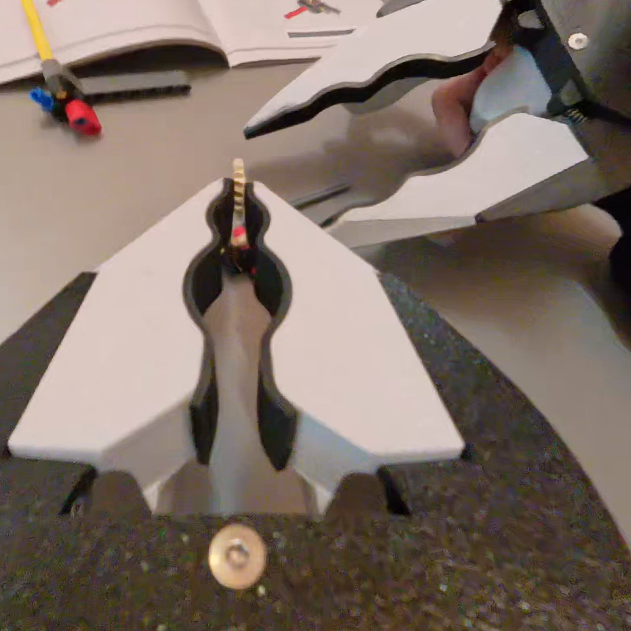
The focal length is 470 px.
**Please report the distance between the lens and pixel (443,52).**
16.2 cm

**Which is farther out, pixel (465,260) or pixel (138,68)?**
Pixel (465,260)

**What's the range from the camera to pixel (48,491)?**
5.9 cm

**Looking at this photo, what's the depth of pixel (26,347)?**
7.4 cm

